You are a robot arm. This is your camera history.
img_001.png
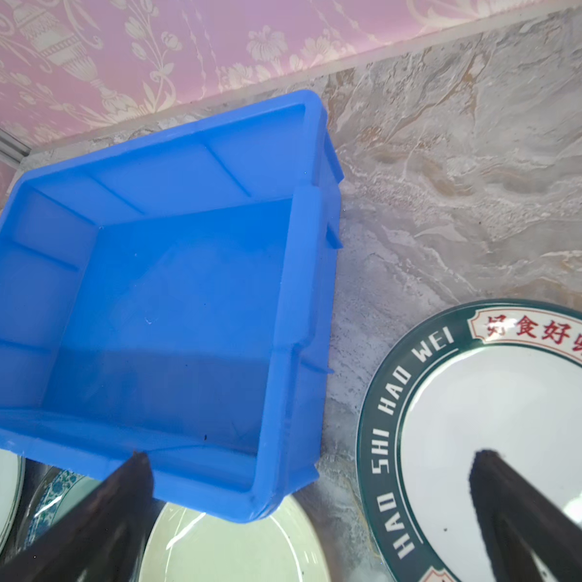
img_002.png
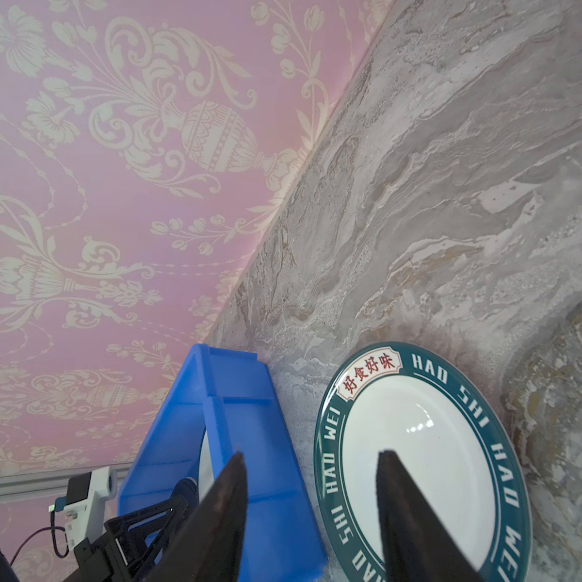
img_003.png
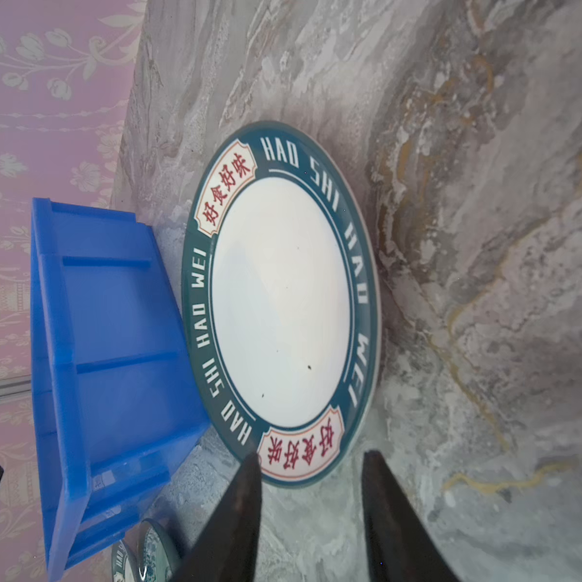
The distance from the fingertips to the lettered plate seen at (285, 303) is ninety-eight millimetres.
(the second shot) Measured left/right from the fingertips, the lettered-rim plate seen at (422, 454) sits eighty-six millimetres right.
